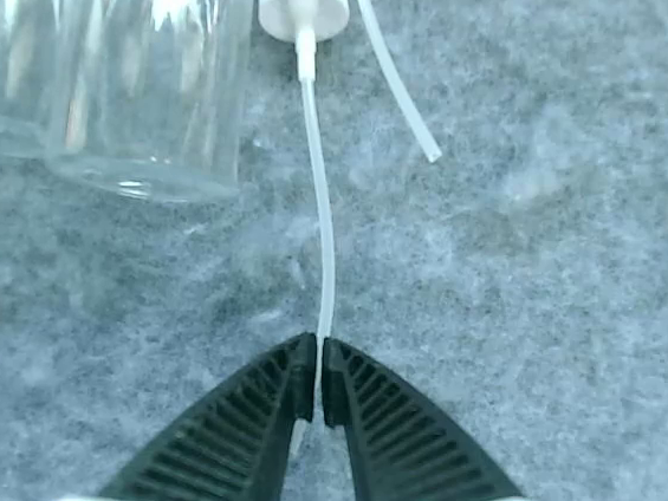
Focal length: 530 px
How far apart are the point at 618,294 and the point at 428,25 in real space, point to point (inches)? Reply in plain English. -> Straight-line distance, the point at 618,294 to the point at 428,25: 3.4 inches.
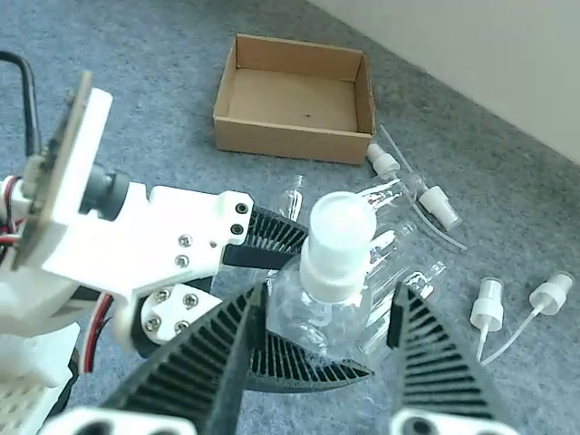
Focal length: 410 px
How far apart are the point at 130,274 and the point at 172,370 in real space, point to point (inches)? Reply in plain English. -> Straight-line distance, the point at 130,274 to the point at 172,370: 2.2 inches.
